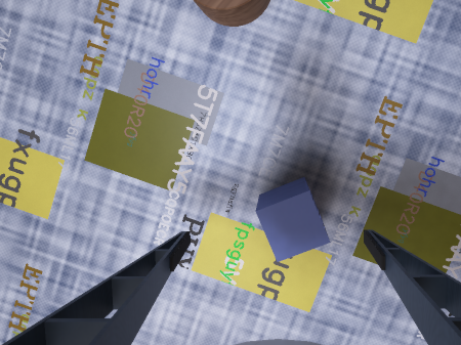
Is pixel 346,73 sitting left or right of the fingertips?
right
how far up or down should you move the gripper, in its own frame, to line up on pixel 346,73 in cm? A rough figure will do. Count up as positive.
9
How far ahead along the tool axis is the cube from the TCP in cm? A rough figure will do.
3
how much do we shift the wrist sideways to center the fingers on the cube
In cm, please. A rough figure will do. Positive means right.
1
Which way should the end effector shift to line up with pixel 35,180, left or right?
left
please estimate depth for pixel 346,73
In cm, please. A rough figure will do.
22
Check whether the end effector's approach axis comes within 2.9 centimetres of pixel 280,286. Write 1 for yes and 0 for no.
0
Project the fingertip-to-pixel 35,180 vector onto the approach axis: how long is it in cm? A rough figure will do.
7
